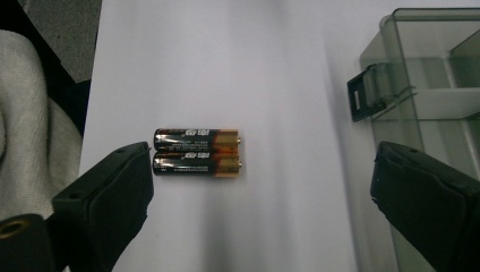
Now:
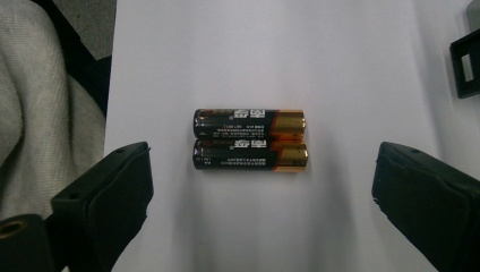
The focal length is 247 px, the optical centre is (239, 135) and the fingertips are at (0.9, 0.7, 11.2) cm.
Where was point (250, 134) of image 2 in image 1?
[197, 148]
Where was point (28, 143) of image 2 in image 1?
[9, 157]
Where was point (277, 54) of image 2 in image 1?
[223, 86]
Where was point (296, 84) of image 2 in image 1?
[236, 109]
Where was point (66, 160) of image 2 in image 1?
[42, 172]
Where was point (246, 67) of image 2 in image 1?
[198, 95]
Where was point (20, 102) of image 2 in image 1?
[4, 122]
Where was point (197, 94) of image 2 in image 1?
[159, 116]
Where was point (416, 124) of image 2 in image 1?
[325, 140]
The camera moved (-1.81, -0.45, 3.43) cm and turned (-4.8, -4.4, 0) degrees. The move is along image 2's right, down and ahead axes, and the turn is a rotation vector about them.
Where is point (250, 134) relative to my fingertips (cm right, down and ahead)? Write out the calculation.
Same point in image 1: (197, 148)
Lens distortion: small
With the camera's turn undone = (197, 148) rotated by (4.8, 4.4, 0) degrees = (216, 127)
Shift in x = 216 - 250 = -34 px
Pixels from centre = 216 - 239 = -23 px
Depth = (focal length * move right - pixels from centre * move ahead) / shift = (247 * (-1.81) - (-23) * 3.43) / (-34) = (-447.07 - (-78.89)) / (-34) = -368.18 / (-34) = 10.8 cm
Right of the camera = (x - centre x) * depth / focal length = (250 - 239) * 10.8 / 247 = 0.5 cm
Down from the camera = (y - centre y) * depth / focal length = (134 - 135) * 10.8 / 247 = 0.0 cm
From the fingertips = (right, down, depth) - fingertips = (0.5, 0.0, 10.8) - (0.9, 0.7, 11.2) = (-0.4, -0.7, -0.4) cm
Between the fingers? yes
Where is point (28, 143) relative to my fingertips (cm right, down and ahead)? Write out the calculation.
Same point in image 1: (9, 157)
Lens distortion: small
With the camera's turn undone = (9, 157) rotated by (4.8, 4.4, 0) degrees = (43, 135)
Shift in x = 43 - 28 = 15 px
Pixels from centre = 43 - 239 = -196 px
Depth = (focal length * move right - pixels from centre * move ahead) / shift = (247 * (-1.81) - (-196) * 3.43) / 15 = (-447.07 - (-672.28)) / 15 = 225.21 / 15 = 15.0 cm
Right of the camera = (x - centre x) * depth / focal length = (28 - 239) * 15.0 / 247 = -12.8 cm
Down from the camera = (y - centre y) * depth / focal length = (143 - 135) * 15.0 / 247 = 0.5 cm
From the fingertips = (right, down, depth) - fingertips = (-12.8, 0.5, 15.0) - (0.9, 0.7, 11.2) = (-13.7, -0.2, 3.8) cm
Between the fingers? no
